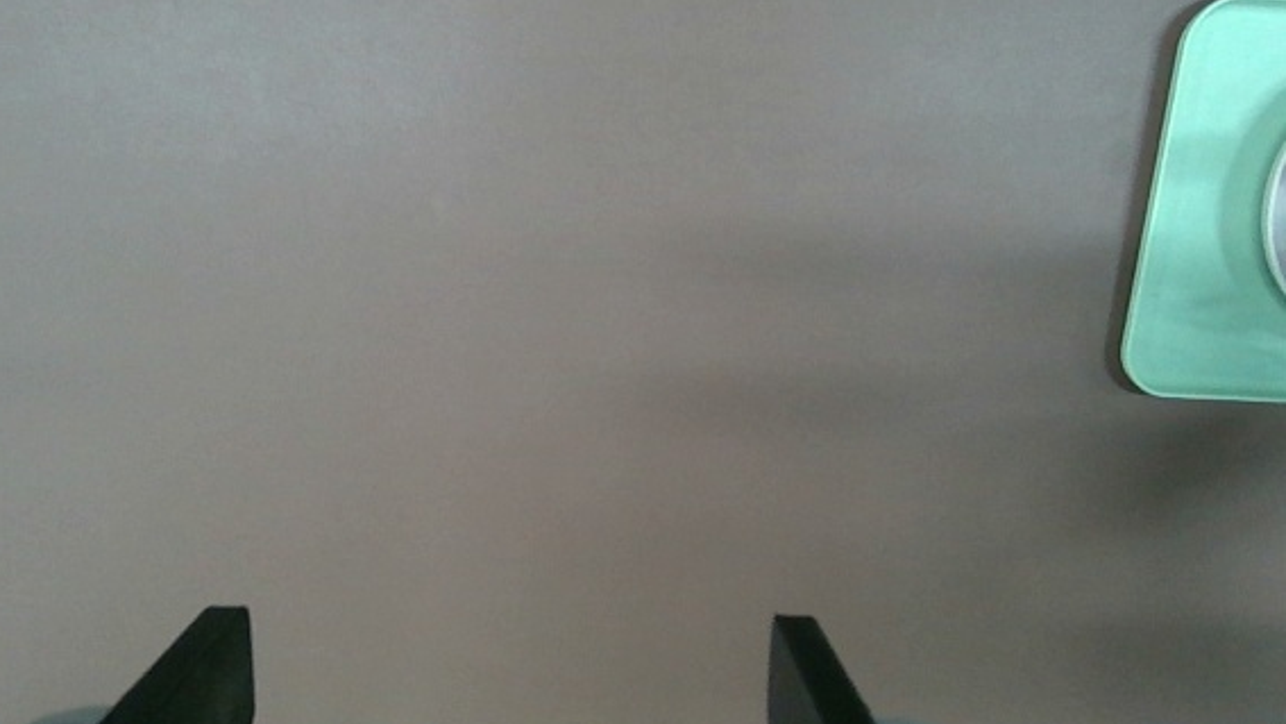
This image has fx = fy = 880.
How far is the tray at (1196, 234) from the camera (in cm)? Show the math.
Actual size ≈ 26.2 cm
Edge pixels: (1202, 7), (1202, 398)
Apparent size = 398 − 7 = 391 px
Depth = focal length × actual size / apparent size = 880 × 26.2 / 391 = 59.0 cm
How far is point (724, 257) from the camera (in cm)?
59.1
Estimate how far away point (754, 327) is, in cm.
60.1
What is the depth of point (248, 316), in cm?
59.6
